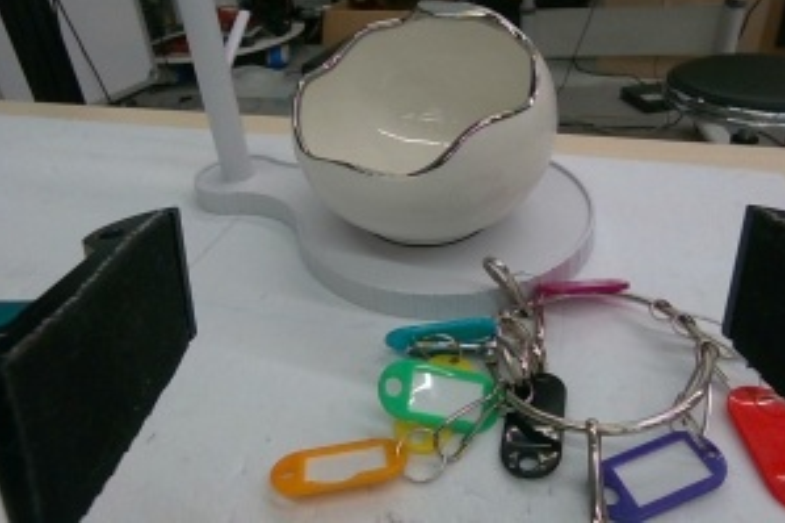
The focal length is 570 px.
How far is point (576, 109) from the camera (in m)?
2.136
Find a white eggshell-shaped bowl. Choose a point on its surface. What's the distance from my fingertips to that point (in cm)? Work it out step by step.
Where the fingertips would meet: pixel (441, 240), depth: about 11.2 cm
White eggshell-shaped bowl: pixel (426, 114), depth: about 33.7 cm
Forward = object depth - fingertip depth = 33.7 - 11.2 = 22.5 cm
Right of the fingertips: about 0.9 cm
Down from the fingertips: about -6.1 cm
Distance = sqrt(forward^2 + right^2 + down^2) = sqrt(22.5^2 + 0.9^2 + (-6.1)^2) = 23.3 cm
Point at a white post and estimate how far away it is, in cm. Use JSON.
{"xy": [221, 88], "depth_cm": 34.9}
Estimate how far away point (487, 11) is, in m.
0.289
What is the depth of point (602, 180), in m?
0.371
